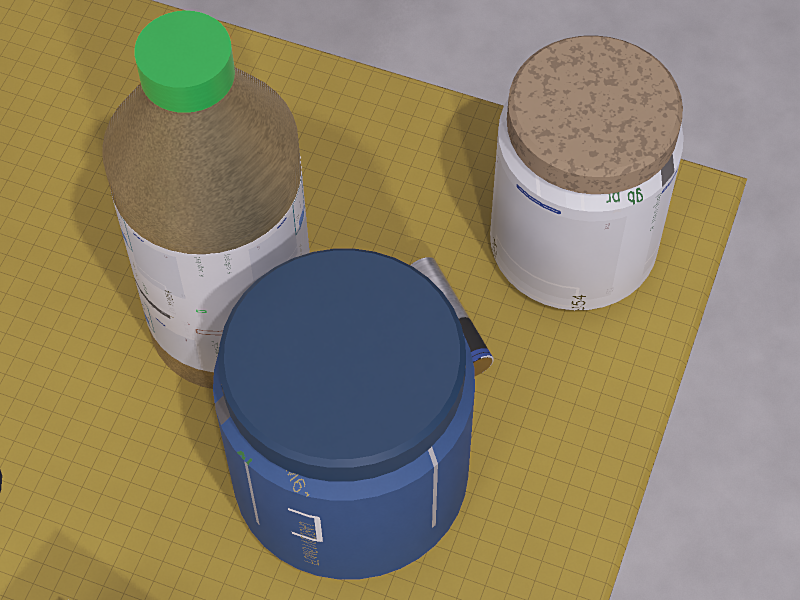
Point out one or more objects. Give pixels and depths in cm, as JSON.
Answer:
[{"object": "jar", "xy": [346, 412], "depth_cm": 54.6}]

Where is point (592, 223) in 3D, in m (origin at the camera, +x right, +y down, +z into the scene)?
(0.069, -0.028, 0.615)

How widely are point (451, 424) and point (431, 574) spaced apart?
3.37 inches

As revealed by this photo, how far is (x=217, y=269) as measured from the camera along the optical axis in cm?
58.2

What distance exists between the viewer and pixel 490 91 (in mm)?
1602

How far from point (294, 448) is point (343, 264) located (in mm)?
69

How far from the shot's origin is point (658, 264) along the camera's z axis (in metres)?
0.688

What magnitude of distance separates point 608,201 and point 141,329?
0.637 ft

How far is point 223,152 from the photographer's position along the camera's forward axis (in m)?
0.547

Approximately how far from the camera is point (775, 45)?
1.628 m

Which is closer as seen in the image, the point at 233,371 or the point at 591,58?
the point at 233,371

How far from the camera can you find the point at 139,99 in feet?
1.802

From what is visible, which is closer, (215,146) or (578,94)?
(215,146)

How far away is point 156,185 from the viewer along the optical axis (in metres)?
0.553

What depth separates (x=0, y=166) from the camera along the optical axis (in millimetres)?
713

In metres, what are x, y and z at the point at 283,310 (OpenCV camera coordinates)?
(-0.039, 0.003, 0.565)

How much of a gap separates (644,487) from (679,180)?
0.457ft
